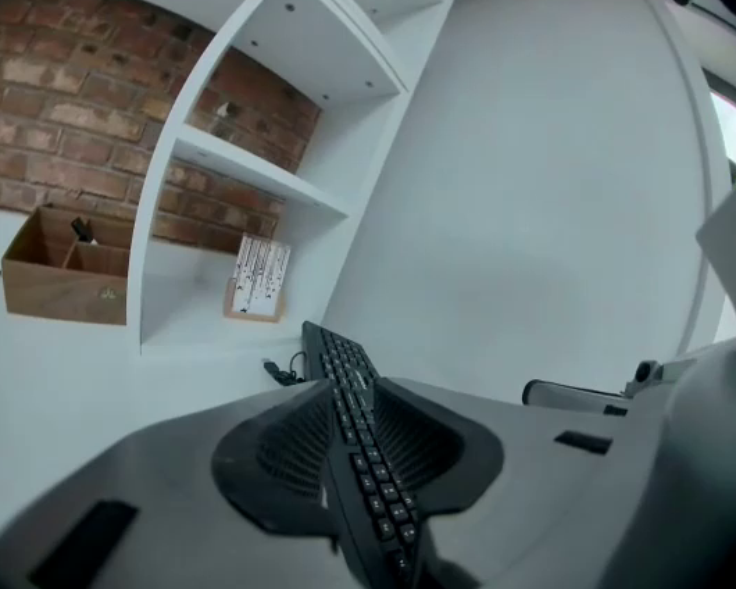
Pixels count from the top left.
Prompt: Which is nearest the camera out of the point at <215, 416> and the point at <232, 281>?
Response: the point at <215, 416>

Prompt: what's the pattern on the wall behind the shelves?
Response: rows of bricks with mortar lines

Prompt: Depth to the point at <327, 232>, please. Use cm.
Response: about 34.9 centimeters

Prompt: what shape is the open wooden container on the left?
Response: it's a rectangular box with an open top.

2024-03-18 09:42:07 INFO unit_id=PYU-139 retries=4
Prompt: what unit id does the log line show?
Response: PYU-139

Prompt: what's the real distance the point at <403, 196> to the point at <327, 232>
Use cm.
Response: about 41.4 centimeters

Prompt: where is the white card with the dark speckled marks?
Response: it's standing on the bottom level of the white shelf unit.

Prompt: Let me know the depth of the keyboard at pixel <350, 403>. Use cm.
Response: about 22.9 centimeters

